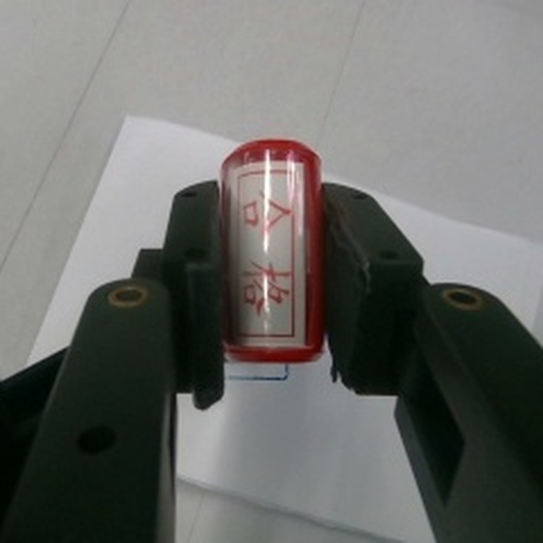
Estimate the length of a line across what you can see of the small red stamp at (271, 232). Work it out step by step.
Actual span ≈ 4.6 cm
Edge pixels: (271, 141), (271, 360)
Span in the image = 360 − 141 = 219 px
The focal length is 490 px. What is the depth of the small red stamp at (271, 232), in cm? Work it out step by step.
Depth = focal length × actual span ÷ span in the image = 490 × 4.6 ÷ 219 = 10.3 cm
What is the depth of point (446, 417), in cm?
7.8
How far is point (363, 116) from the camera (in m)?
0.188
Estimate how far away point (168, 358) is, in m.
0.067
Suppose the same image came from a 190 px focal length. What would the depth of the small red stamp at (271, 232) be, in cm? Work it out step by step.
Depth = focal length × actual span ÷ span in the image = 190 × 4.6 ÷ 219 = 4.0 cm
